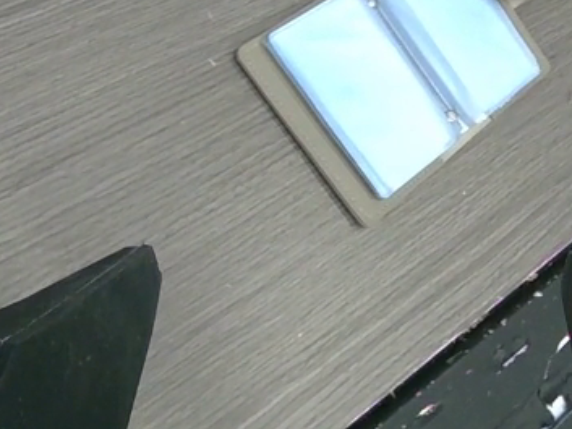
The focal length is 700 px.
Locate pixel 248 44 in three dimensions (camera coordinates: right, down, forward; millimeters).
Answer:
(-17, -80, 329)

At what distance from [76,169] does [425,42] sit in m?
0.18

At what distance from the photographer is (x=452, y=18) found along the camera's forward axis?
1.174ft

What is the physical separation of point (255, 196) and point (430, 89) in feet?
0.35

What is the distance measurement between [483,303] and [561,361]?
5.7 cm

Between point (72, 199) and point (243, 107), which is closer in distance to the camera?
point (72, 199)

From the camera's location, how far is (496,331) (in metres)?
0.35

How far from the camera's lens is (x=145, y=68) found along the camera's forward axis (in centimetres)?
31.5

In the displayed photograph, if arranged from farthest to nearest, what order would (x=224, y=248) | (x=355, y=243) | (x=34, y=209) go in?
1. (x=355, y=243)
2. (x=224, y=248)
3. (x=34, y=209)

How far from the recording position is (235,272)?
0.31m

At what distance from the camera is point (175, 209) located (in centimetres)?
30.9

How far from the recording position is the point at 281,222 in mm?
324

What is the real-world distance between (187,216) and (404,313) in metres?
0.11

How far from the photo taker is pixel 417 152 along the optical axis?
34.2cm

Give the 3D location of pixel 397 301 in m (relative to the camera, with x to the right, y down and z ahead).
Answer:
(0.055, 0.042, 0.337)

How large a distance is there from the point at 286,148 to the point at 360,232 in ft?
0.18

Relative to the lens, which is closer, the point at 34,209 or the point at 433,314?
the point at 34,209

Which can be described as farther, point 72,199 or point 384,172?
point 384,172

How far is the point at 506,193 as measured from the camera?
368mm

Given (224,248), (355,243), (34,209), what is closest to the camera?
(34,209)

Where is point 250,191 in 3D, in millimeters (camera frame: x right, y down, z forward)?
(-15, -10, 321)

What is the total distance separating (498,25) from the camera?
0.37m

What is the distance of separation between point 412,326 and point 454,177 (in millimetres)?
81
